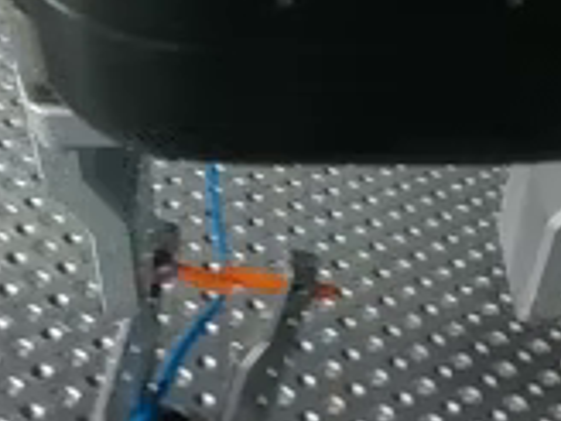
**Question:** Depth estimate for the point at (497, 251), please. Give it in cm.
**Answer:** 51.8 centimetres

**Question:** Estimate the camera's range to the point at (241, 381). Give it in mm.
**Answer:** 187 millimetres

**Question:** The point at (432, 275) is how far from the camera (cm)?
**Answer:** 48.6 centimetres

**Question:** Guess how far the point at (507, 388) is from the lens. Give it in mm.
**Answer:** 434 millimetres

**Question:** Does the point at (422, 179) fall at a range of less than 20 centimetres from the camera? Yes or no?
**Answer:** No

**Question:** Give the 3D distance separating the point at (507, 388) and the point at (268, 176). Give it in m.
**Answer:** 0.160 metres

